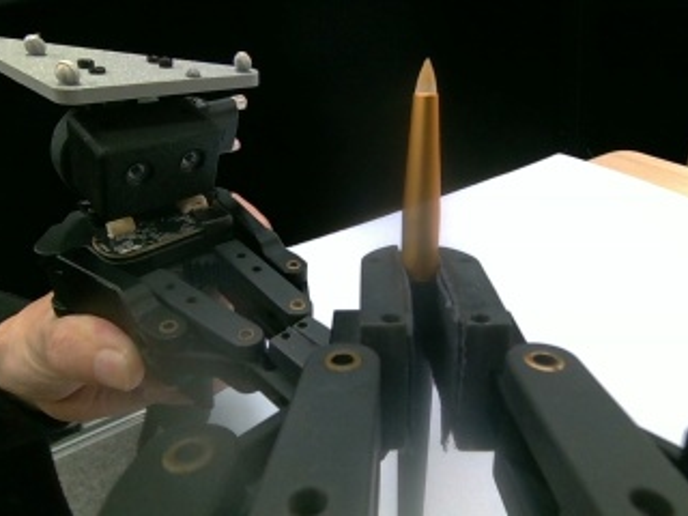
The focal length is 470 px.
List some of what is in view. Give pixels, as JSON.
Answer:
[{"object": "gold-tipped brush", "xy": [420, 162]}]

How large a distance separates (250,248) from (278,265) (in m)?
0.02

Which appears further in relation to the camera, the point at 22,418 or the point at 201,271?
the point at 22,418

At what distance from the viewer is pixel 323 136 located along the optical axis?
0.88 m

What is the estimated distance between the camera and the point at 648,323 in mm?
306

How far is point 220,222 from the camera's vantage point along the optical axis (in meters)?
0.19

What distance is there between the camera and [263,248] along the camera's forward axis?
188 millimetres

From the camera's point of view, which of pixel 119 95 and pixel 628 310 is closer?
pixel 119 95

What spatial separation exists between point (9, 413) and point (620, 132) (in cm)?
129.6

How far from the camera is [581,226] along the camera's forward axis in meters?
0.42

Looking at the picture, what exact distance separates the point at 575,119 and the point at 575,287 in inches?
35.28

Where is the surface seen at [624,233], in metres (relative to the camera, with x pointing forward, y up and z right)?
(0.400, 0.022, 0.251)

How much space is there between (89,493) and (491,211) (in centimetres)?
124.0

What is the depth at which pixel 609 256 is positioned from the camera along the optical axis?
376 mm

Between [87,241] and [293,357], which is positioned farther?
[87,241]

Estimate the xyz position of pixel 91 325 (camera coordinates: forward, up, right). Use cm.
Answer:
(16.0, -2.2, -8.3)

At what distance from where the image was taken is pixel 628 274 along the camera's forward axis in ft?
1.16

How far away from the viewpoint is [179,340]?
137mm
